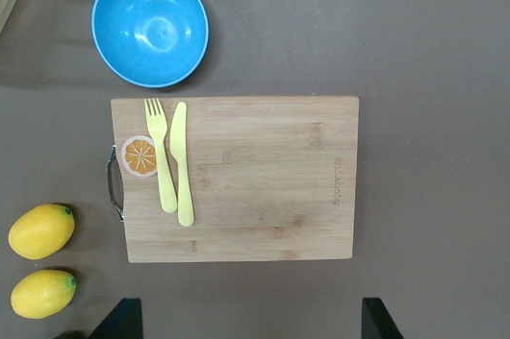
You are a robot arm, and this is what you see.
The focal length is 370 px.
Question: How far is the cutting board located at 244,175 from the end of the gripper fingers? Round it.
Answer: I'd put it at 36cm.

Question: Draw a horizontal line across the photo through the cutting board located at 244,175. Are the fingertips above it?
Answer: No.

